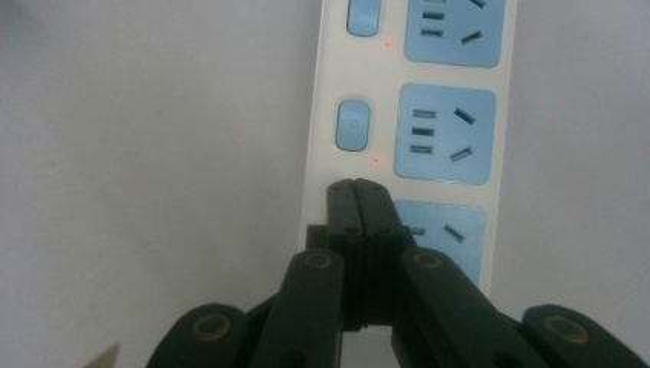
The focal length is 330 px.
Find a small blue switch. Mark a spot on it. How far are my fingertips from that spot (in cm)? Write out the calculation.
Where the fingertips would meet: pixel (350, 203), depth ≈ 11.2 cm
Small blue switch: pixel (353, 126), depth ≈ 12.2 cm
Ahead = object depth − fingertip depth = 12.2 − 11.2 = 1.0 cm
Right of the fingertips ≈ 0.2 cm
Down from the fingertips ≈ -2.7 cm
Distance = √(ahead² + right² + down²) = √(1.0² + 0.2² + (-2.7)²) = 2.9 cm
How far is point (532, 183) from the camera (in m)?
0.147
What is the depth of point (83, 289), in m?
0.154
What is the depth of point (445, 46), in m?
0.120
